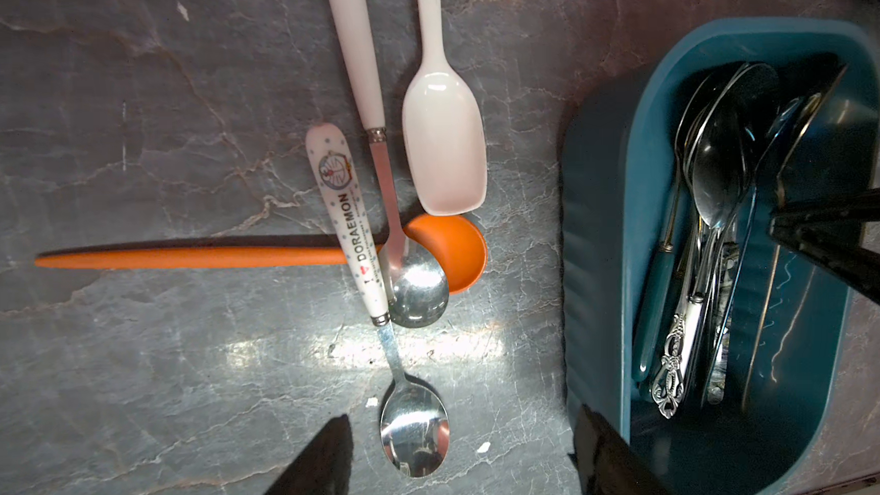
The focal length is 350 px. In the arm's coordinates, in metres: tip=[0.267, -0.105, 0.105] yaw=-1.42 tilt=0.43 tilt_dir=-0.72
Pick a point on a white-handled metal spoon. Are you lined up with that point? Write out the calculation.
White-handled metal spoon: at (420, 288)
Where the gripper would land: (410, 312)
Gap right in the image ≈ 0.005 m
Gap up in the image ≈ 0.013 m
Image right, in the arm's axes = (cos(yaw), sin(yaw)) = (cos(-1.42), sin(-1.42)) = (0.150, -0.989)
Image up, in the arm's axes = (-sin(yaw), cos(yaw)) = (0.989, 0.150)
Move = gap right × image right + gap up × image up = 0.005 × (0.150, -0.989) + 0.013 × (0.989, 0.150) = (0.014, -0.003) m
Target = tip + move = (0.267, -0.105) + (0.014, -0.003) = (0.281, -0.108) m
Length of the move = √(0.014² + (-0.003)²) = 0.014 m
Lined up (within 0.02 m)? 0.014 < 0.02, so yes
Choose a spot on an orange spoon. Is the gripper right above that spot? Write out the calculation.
Orange spoon: at (191, 255)
Where the gripper would land: (410, 312)
Gap right in the image ≈ -0.088 m
Gap up in the image ≈ 0.035 m
Image right, in the arm's axes = (cos(yaw), sin(yaw)) = (cos(-1.42), sin(-1.42)) = (0.150, -0.989)
Image up, in the arm's axes = (-sin(yaw), cos(yaw)) = (0.989, 0.150)
Move = gap right × image right + gap up × image up = -0.088 × (0.150, -0.989) + 0.035 × (0.989, 0.150) = (0.021, 0.092) m
Target = tip + move = (0.267, -0.105) + (0.021, 0.092) = (0.288, -0.013) m
Length of the move = √(0.021² + 0.092²) = 0.094 m
Lined up (within 0.02 m)? 0.094 ≥ 0.02, so no
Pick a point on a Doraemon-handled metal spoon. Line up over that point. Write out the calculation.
Doraemon-handled metal spoon: at (413, 437)
Where the gripper would land: (410, 312)
Gap right in the image ≈ -0.001 m
Gap up in the image ≈ -0.065 m
Image right, in the arm's axes = (cos(yaw), sin(yaw)) = (cos(-1.42), sin(-1.42)) = (0.150, -0.989)
Image up, in the arm's axes = (-sin(yaw), cos(yaw)) = (0.989, 0.150)
Move = gap right × image right + gap up × image up = -0.001 × (0.150, -0.989) + (-0.065) × (0.989, 0.150) = (-0.064, -0.009) m
Target = tip + move = (0.267, -0.105) + (-0.064, -0.009) = (0.203, -0.114) m
Length of the move = √((-0.064)² + (-0.009)²) = 0.065 m
Lined up already (within 0.02 m)? 0.065 ≥ 0.02, so no
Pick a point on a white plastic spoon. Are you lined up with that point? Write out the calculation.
White plastic spoon: at (443, 155)
Where the gripper would land: (410, 312)
Gap right in the image ≈ 0.017 m
Gap up in the image ≈ 0.072 m
Image right, in the arm's axes = (cos(yaw), sin(yaw)) = (cos(-1.42), sin(-1.42)) = (0.150, -0.989)
Image up, in the arm's axes = (-sin(yaw), cos(yaw)) = (0.989, 0.150)
Move = gap right × image right + gap up × image up = 0.017 × (0.150, -0.989) + 0.072 × (0.989, 0.150) = (0.074, -0.006) m
Target = tip + move = (0.267, -0.105) + (0.074, -0.006) = (0.341, -0.111) m
Length of the move = √(0.074² + (-0.006)²) = 0.074 m
Lined up (within 0.02 m)? 0.074 ≥ 0.02, so no
